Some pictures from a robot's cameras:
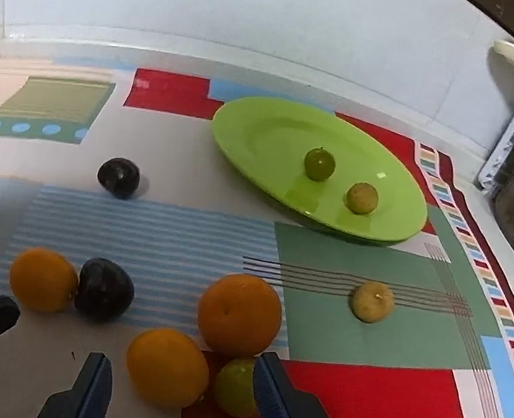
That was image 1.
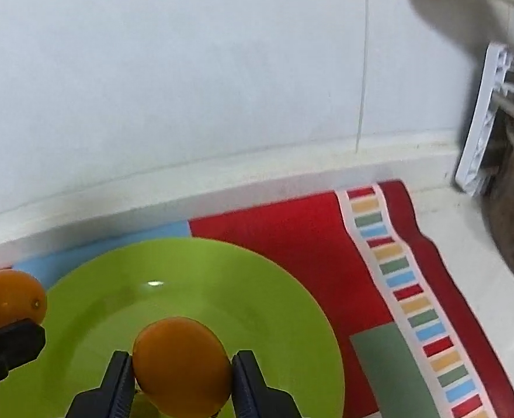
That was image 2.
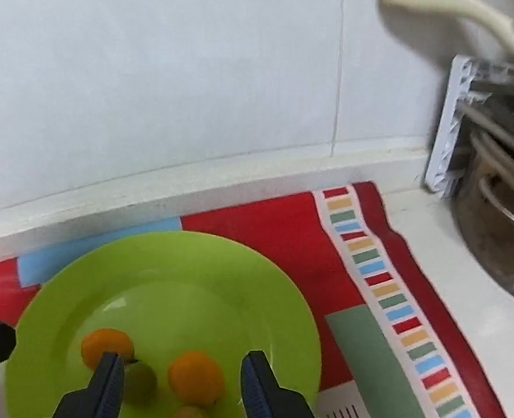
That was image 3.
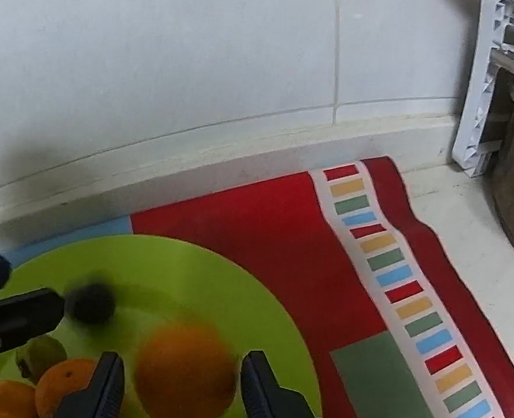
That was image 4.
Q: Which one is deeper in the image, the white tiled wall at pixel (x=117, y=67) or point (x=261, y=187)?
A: point (x=261, y=187)
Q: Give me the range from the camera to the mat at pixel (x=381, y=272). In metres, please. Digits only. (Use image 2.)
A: 0.268
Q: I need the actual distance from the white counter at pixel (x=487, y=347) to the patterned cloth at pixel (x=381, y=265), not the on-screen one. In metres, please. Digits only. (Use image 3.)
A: 0.122
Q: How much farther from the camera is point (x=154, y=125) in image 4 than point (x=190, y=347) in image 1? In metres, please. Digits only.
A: 0.081
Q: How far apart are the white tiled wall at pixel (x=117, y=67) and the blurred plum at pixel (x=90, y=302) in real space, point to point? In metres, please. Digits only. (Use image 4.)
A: 0.134
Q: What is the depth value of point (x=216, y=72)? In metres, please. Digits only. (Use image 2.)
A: 0.237
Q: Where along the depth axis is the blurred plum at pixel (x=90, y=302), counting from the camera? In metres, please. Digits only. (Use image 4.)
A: 0.171
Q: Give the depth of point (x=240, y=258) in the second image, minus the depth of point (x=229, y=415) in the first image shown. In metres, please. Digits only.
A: 0.110
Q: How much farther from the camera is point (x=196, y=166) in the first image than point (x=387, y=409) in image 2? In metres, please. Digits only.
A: 0.100
